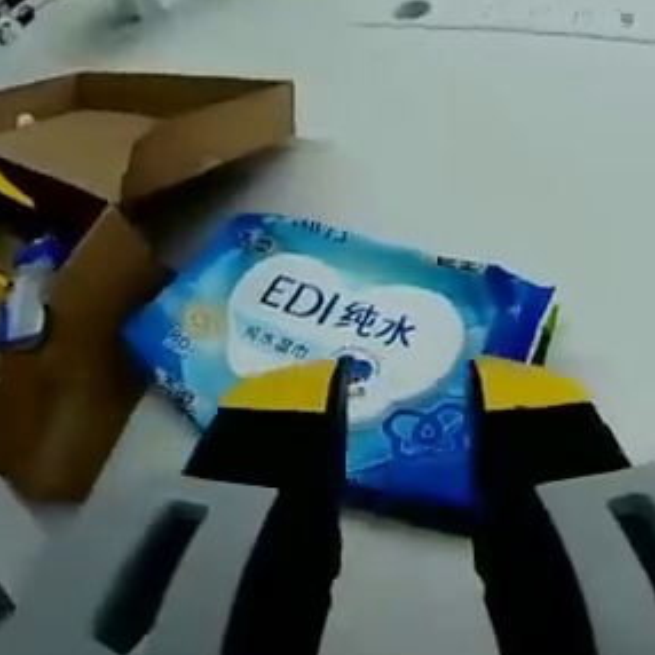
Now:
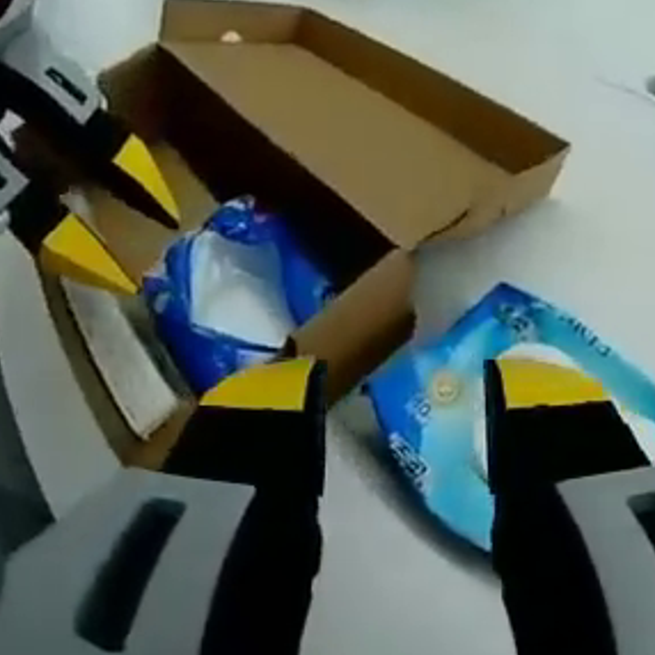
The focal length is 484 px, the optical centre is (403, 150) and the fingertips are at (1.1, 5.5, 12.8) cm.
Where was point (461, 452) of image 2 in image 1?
[219, 372]
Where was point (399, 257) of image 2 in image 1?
[114, 214]
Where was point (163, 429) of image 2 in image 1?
out of view
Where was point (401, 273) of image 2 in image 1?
[125, 231]
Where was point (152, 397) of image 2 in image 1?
out of view
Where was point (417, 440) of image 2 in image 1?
[180, 370]
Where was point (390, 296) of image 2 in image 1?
[121, 254]
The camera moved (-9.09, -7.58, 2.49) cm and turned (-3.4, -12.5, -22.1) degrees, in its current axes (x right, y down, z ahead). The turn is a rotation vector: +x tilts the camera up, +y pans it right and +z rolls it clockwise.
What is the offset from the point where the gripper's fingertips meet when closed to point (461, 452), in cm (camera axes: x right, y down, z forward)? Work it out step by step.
In image 1: (219, 372)
Lens distortion: too large to triangulate
Estimated depth ≈ 17.9 cm
Right of the camera ≈ 2.5 cm
Down from the camera ≈ 13.1 cm
Offset = (right, down, depth) - fingertips = (2.5, 13.1, 17.9) - (1.1, 5.5, 12.8) = (1.4, 7.6, 5.1) cm
Between the fingers? no
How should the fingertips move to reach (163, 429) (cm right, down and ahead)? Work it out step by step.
In image 1: out of view, so can't triangulate
Estimated depth ≈ 16.8 cm
Right of the camera ≈ -10.6 cm
Down from the camera ≈ 12.3 cm
Offset = (right, down, depth) - fingertips = (-10.6, 12.3, 16.8) - (1.1, 5.5, 12.8) = (-11.7, 6.8, 4.0) cm
Between the fingers? no
